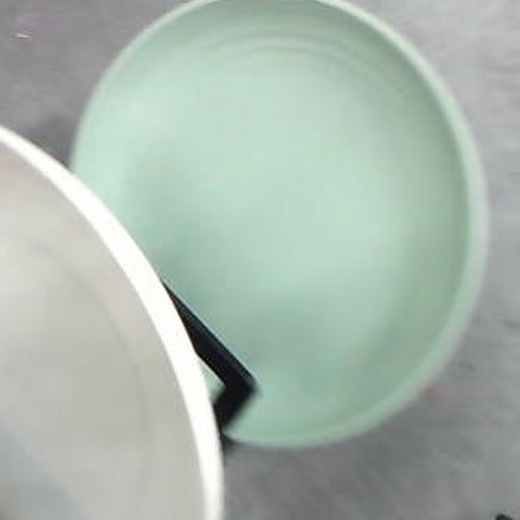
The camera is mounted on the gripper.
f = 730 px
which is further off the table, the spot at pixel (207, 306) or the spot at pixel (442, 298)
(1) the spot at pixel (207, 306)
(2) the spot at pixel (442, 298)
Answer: 2
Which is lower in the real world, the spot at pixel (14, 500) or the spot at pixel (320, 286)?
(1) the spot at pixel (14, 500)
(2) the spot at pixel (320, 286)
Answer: 1
